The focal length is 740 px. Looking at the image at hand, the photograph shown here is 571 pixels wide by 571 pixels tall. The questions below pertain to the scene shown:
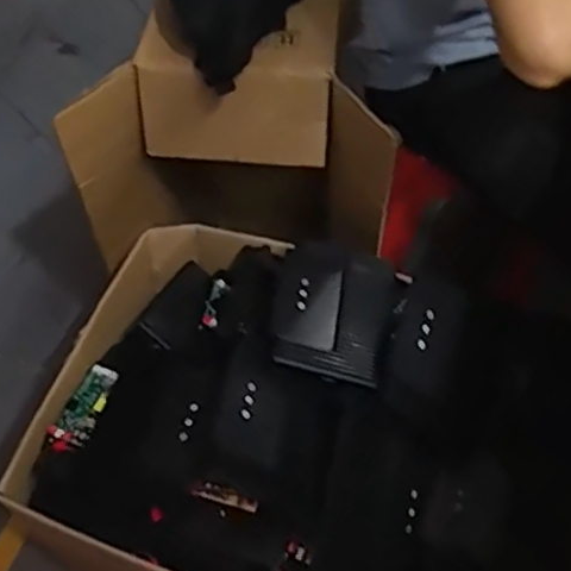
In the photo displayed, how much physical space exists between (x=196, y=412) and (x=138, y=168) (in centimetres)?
40.5

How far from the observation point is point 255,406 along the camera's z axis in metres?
0.769

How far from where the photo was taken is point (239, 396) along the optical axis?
76.0cm

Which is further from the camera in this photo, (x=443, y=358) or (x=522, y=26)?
(x=443, y=358)

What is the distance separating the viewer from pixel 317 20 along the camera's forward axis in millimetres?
986

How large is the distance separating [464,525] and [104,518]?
37.7 cm

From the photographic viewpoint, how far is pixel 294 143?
991 mm

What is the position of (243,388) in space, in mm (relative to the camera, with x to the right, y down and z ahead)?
(-44, 107, 774)

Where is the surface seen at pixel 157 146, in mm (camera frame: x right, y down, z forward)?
(-175, -190, 1013)

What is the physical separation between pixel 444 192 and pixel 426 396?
0.372 m

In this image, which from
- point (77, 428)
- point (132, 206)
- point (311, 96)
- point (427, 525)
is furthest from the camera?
point (132, 206)

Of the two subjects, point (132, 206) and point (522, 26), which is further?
point (132, 206)

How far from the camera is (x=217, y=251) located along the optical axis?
103.1 cm

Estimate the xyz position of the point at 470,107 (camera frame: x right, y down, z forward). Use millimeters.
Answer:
(234, -225, 938)

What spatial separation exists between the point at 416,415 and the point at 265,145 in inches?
16.61

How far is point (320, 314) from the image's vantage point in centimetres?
83.8

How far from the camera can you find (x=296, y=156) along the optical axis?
1.002m

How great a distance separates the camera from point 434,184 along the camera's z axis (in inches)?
41.60

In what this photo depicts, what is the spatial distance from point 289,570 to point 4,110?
1.611m

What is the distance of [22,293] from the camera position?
55.36 inches

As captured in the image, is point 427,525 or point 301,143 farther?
point 301,143

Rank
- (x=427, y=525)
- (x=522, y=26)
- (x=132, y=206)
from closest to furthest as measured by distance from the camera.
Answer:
(x=522, y=26), (x=427, y=525), (x=132, y=206)

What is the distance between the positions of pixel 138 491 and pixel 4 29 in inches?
60.98
